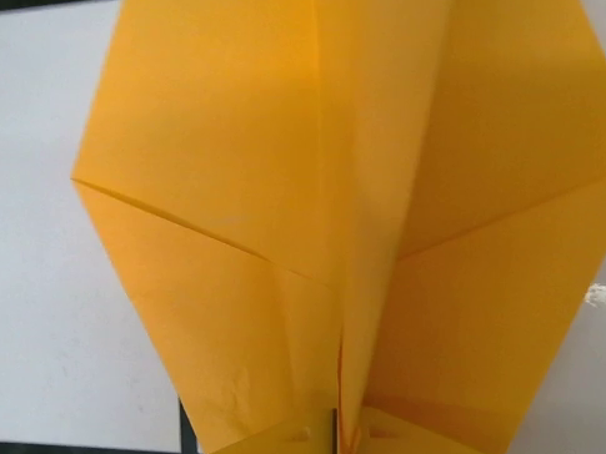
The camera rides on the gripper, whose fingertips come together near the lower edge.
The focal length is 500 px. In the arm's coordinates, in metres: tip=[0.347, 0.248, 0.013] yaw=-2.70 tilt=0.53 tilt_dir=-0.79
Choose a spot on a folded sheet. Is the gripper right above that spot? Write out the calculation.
Folded sheet: at (355, 198)
Spot straight below the gripper: (342, 432)
Offset right in the picture ≈ 0.003 m
Offset up in the picture ≈ 0.045 m
Picture right, in the arm's axes = (cos(yaw), sin(yaw)) = (cos(-2.70), sin(-2.70)) = (-0.904, -0.427)
Picture up, in the arm's axes = (-sin(yaw), cos(yaw)) = (0.427, -0.904)
Move = offset right × picture right + offset up × picture up = 0.003 × (-0.904, -0.427) + 0.045 × (0.427, -0.904) = (0.017, -0.042) m
Goal = tip + move = (0.347, 0.248) + (0.017, -0.042) = (0.364, 0.206) m
Length of the move = √(0.017² + (-0.042)²) = 0.045 m
Lined up (within 0.02 m)? 0.045 ≥ 0.02, so no
